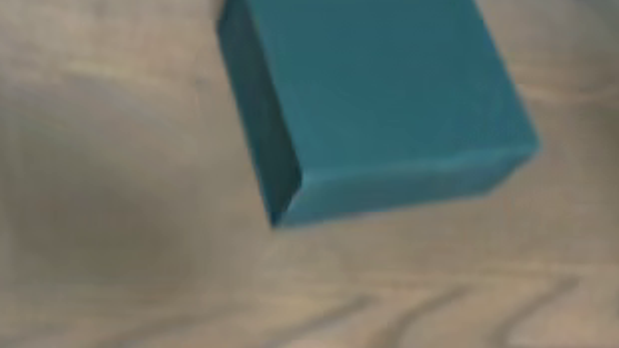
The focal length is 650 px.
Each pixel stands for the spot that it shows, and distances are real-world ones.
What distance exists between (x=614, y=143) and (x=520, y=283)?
0.212m

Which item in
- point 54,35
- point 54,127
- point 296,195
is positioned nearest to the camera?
point 296,195

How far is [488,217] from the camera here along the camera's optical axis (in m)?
0.552

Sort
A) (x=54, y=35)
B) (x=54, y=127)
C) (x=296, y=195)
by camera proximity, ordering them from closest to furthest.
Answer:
(x=296, y=195) < (x=54, y=127) < (x=54, y=35)

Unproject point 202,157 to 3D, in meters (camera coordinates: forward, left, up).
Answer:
(0.492, 0.080, 0.012)

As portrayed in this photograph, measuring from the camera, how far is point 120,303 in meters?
0.425

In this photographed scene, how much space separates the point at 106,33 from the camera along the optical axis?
51.5 cm

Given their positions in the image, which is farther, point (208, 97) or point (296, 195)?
point (208, 97)

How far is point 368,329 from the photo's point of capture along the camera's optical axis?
0.470m

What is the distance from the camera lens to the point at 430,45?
19.87 inches

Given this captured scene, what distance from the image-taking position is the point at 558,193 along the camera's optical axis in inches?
23.19

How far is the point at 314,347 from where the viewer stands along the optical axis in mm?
452

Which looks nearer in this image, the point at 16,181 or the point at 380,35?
the point at 16,181

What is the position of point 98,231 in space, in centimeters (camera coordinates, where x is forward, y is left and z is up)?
(44.2, 14.2, -3.9)

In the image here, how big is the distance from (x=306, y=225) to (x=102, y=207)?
0.147 meters

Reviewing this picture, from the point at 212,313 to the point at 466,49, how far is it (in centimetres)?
28.1

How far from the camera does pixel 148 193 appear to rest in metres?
0.465

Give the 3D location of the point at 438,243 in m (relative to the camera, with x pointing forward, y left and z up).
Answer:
(0.524, -0.105, -0.056)

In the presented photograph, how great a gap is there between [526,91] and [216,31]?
0.306 m

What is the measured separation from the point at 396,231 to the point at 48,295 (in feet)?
0.847

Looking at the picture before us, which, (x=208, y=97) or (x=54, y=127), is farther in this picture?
(x=208, y=97)

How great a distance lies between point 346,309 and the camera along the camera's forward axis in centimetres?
47.2

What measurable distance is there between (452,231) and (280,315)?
0.549 feet
